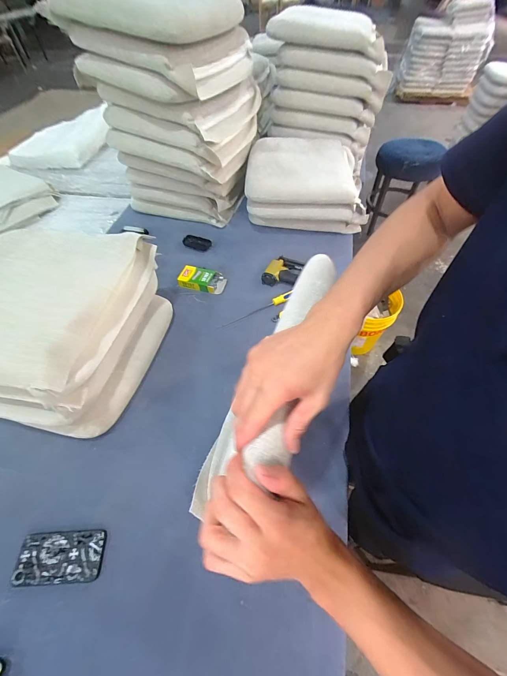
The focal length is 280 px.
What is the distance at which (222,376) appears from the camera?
771mm

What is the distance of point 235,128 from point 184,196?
33.6cm

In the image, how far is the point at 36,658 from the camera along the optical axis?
0.47 metres

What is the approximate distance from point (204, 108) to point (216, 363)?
84.9cm

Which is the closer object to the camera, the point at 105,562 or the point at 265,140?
the point at 105,562

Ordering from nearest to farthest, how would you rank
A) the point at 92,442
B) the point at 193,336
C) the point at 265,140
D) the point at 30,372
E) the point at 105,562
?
the point at 30,372, the point at 105,562, the point at 92,442, the point at 193,336, the point at 265,140

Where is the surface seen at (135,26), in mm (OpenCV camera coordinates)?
(-325, -854, 769)

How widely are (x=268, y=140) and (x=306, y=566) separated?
1.43 meters

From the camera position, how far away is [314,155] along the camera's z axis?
1.11 metres

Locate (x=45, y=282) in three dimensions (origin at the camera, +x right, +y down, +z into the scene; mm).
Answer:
(-471, -124, 633)

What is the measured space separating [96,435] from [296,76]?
1584 millimetres

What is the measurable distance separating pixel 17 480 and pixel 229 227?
1021 millimetres

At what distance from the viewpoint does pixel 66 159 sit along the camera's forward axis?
6.623 ft

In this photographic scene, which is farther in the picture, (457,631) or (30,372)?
(457,631)

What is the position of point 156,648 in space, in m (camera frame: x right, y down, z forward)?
(-0.166, 0.533, 0.481)

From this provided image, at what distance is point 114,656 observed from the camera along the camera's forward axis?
0.47 metres

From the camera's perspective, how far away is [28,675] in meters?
0.46

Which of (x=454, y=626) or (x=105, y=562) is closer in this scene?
(x=105, y=562)

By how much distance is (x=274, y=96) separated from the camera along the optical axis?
4.157ft

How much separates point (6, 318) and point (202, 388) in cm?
44.5

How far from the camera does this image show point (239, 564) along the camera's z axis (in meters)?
0.25

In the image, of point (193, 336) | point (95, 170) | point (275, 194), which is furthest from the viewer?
point (95, 170)

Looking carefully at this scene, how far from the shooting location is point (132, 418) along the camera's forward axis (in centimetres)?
69.6
